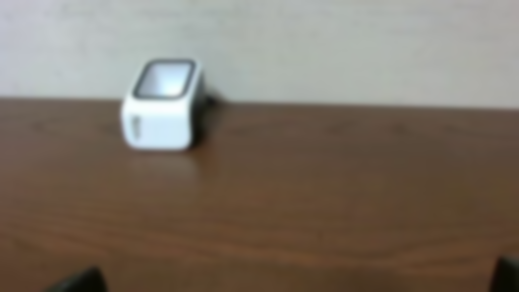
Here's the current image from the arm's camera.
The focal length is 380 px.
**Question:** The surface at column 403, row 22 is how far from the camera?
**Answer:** Roughly 52.9 centimetres.

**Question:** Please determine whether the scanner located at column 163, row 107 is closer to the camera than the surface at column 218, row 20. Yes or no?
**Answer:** Yes.

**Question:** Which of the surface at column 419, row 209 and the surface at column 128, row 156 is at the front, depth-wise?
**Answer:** It's the surface at column 419, row 209.

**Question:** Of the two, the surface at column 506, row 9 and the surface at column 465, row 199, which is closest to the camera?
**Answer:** Looks like the surface at column 465, row 199.

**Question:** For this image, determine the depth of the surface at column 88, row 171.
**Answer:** The camera is 47.0 centimetres from the surface at column 88, row 171.

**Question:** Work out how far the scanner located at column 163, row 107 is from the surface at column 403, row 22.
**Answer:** Looks like 34.8 centimetres.

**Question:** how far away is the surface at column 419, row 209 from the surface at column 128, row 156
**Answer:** That's roughly 35.3 centimetres.

